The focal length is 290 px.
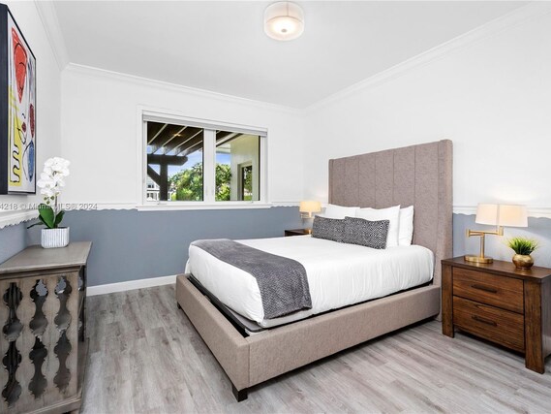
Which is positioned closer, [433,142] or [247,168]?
[433,142]

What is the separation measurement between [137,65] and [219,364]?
3.25 meters

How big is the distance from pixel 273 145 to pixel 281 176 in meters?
0.53

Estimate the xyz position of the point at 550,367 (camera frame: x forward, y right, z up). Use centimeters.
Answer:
(197, 191, -111)

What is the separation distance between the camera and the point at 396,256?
2.53 metres

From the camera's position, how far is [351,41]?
283 cm

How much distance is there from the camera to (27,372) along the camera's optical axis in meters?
1.49

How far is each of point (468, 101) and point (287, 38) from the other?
181 centimetres

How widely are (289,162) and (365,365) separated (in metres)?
3.53

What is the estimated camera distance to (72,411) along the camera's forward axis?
1559mm

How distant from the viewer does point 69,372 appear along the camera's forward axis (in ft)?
5.12

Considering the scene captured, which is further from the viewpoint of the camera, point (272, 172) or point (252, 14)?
point (272, 172)

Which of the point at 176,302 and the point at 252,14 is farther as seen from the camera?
the point at 176,302

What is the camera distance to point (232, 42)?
9.43 feet

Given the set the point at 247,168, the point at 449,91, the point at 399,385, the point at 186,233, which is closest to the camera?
the point at 399,385

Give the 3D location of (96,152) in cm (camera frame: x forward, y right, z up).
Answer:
(355, -214, 65)

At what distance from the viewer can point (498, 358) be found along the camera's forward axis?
2094mm

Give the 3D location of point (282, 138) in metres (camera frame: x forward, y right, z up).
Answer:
(4.92, 0.12, 1.16)

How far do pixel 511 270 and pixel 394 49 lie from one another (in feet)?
7.60

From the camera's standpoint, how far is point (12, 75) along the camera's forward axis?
5.35ft

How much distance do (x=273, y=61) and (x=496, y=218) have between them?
105 inches

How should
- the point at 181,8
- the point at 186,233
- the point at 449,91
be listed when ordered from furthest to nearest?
the point at 186,233 → the point at 449,91 → the point at 181,8

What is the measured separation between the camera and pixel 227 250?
8.10 feet
